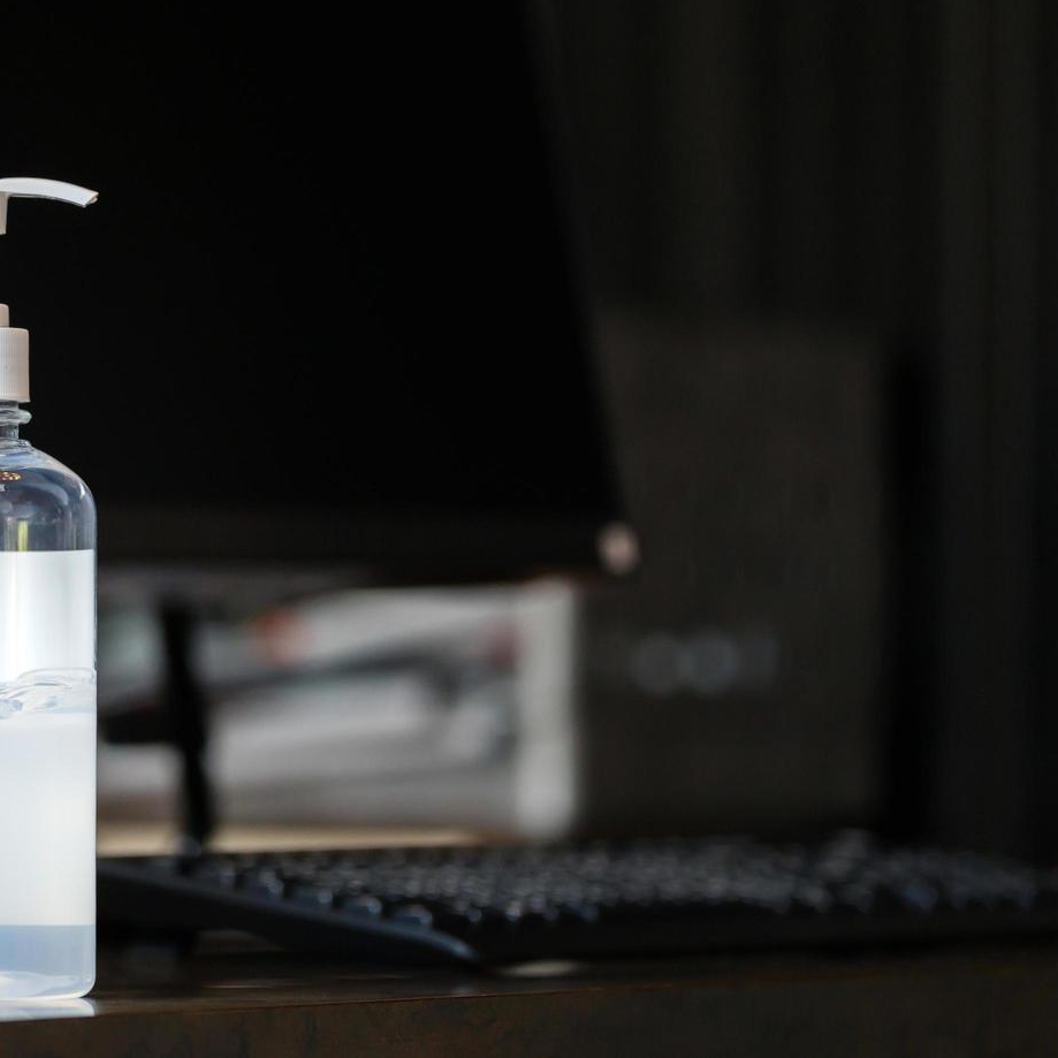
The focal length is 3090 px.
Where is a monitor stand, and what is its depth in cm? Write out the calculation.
Location: (185, 721)
Endpoints: (173, 596), (198, 852)
Size in pixels = √((198 − 173)² + (852 − 596)²) = 257 px
Physical size ≈ 9.9 cm
Depth = focal length × physical size ÷ size in pixels = 3090 × 9.9 ÷ 257 = 119.0 cm
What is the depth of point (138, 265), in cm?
101.1
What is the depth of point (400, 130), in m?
1.092
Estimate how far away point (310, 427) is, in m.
1.039
